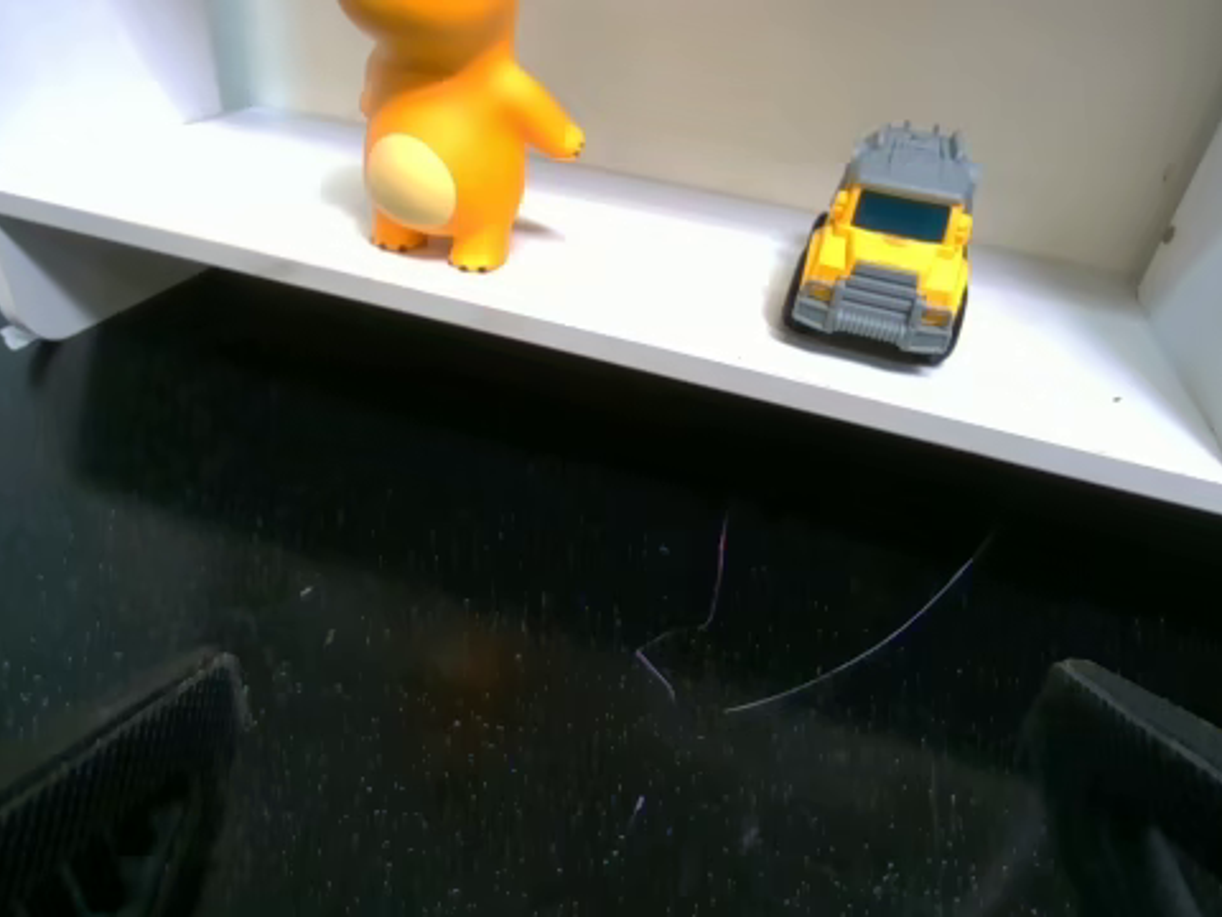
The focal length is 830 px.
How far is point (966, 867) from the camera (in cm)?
24.1
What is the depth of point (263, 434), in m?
0.393
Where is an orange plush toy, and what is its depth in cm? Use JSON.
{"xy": [462, 110], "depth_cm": 30.8}
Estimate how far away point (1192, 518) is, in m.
0.396
